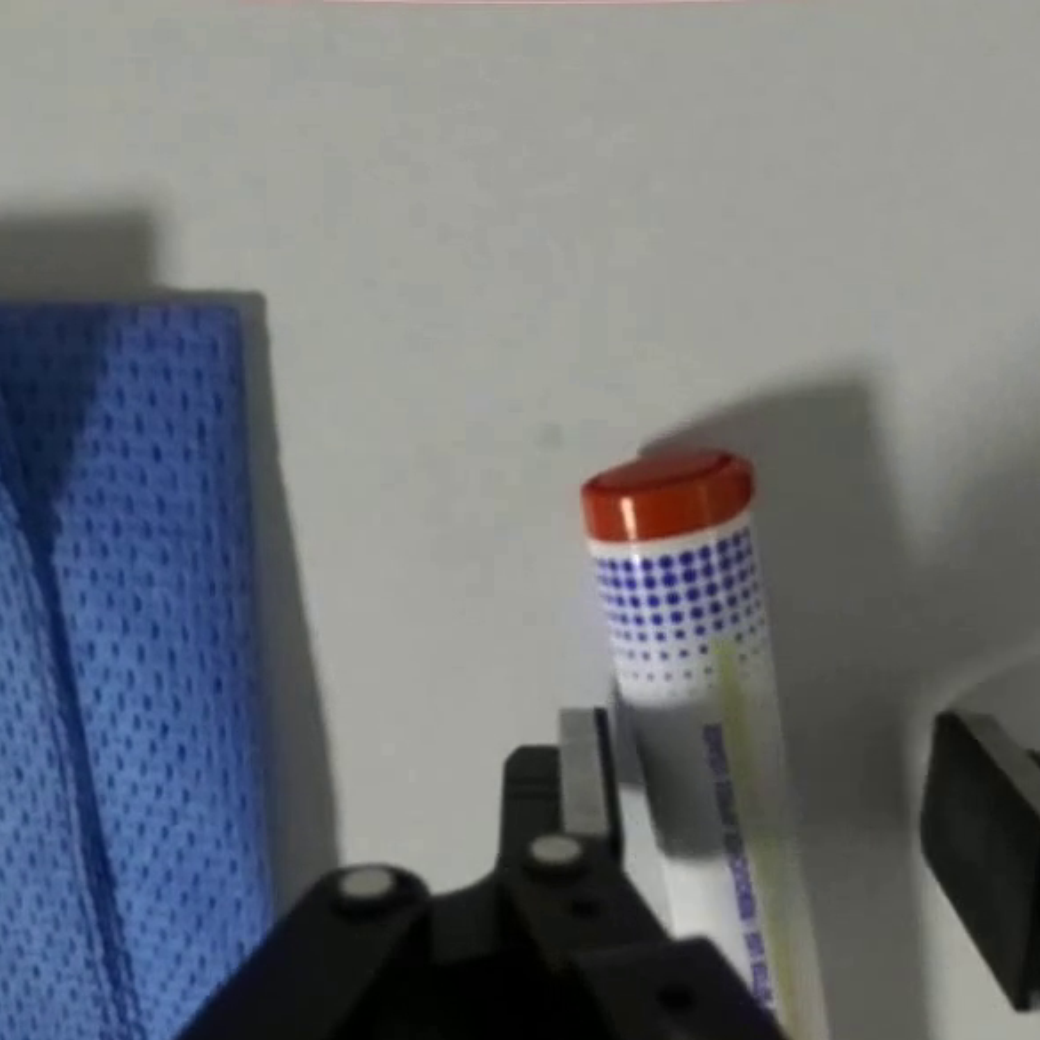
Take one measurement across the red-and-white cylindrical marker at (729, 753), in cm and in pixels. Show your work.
Real size ≈ 1.7 cm
Edges: (643, 765), (780, 747)
Size in pixels = √((780 − 643)² + (765 − 747)²) = 138 px
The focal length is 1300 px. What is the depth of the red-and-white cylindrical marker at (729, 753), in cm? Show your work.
Distance = focal length × real size ÷ size in pixels = 1300 × 1.7 ÷ 138 = 16.0 cm
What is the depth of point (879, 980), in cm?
19.4
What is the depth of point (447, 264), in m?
0.163
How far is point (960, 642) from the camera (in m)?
0.174
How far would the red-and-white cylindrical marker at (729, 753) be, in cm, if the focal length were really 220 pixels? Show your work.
Distance = focal length × real size ÷ size in pixels = 220 × 1.7 ÷ 138 = 2.7 cm
